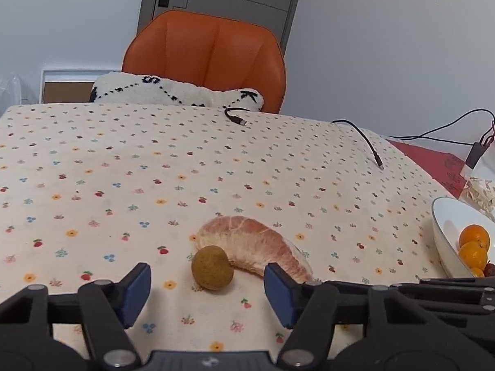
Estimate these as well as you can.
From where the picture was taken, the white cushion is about 78.7 cm away.
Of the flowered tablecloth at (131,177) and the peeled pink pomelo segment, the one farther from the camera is the flowered tablecloth.
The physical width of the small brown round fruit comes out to 2.4 cm.
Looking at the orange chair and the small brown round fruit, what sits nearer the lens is the small brown round fruit.
